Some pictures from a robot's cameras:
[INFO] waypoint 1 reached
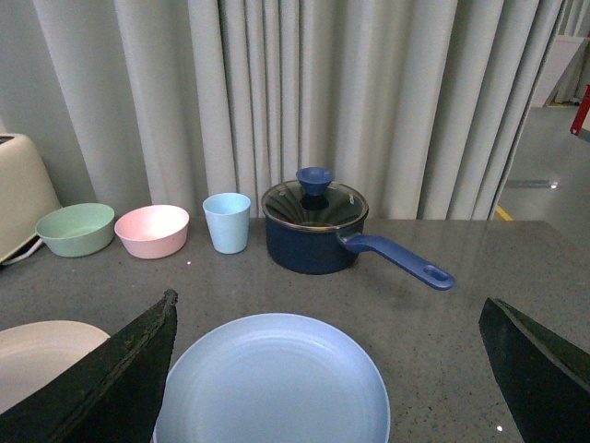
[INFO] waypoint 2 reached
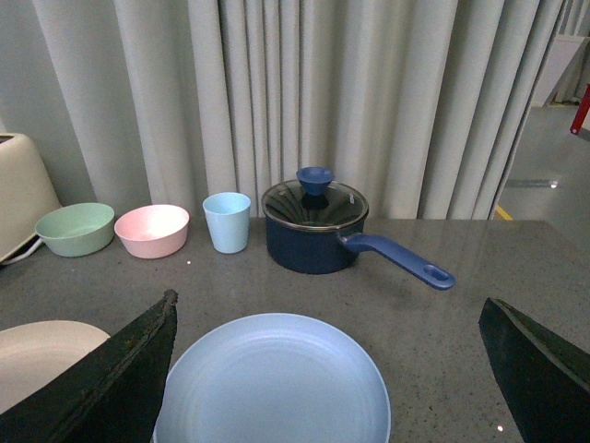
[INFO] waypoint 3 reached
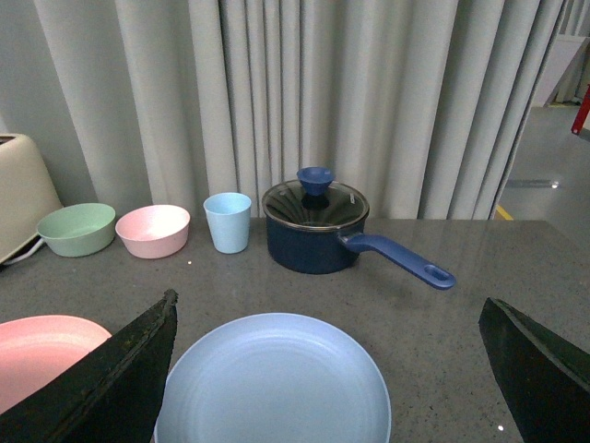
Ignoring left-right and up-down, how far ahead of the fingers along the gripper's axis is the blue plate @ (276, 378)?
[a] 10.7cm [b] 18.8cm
b
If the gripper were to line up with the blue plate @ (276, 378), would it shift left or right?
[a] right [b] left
b
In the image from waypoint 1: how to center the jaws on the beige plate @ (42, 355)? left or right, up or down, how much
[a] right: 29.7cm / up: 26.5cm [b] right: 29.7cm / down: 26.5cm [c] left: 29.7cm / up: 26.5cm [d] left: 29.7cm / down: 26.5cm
d
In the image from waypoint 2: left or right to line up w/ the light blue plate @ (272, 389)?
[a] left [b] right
a
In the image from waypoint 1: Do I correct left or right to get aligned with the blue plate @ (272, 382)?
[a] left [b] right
a
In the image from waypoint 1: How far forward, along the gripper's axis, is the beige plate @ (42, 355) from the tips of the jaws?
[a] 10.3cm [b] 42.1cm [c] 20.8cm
c
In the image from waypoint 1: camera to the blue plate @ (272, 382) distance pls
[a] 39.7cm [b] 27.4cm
a
